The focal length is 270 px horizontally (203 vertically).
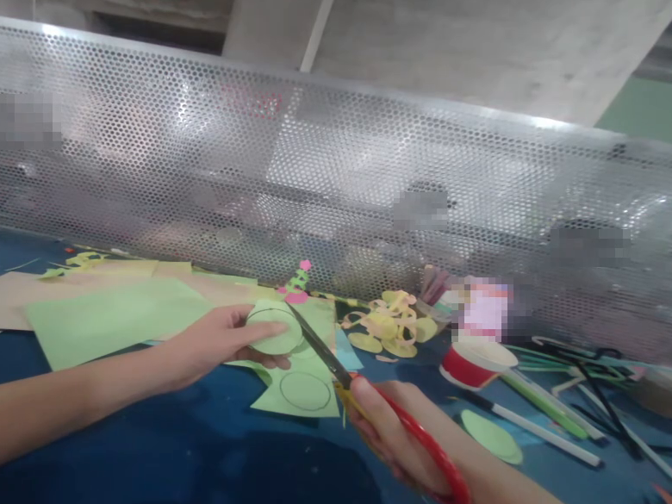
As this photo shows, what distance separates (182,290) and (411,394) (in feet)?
1.191

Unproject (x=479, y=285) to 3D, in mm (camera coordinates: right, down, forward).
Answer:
(244, 75, 562)

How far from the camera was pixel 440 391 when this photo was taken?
412 mm

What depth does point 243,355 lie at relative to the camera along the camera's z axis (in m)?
0.262

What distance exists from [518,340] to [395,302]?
1.073 feet

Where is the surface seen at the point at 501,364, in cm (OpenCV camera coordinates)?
(20.0, 18.7, 41.5)

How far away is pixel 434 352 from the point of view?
0.515 meters

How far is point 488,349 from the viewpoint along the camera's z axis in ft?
1.431

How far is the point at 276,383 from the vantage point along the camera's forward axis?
1.017 ft

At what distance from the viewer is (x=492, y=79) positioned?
5.842 ft

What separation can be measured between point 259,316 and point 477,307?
0.441 meters

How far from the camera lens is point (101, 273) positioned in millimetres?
390

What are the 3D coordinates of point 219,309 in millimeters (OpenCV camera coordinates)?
(-112, 74, 251)

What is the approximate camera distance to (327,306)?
523mm

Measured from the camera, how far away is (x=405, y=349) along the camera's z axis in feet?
1.504
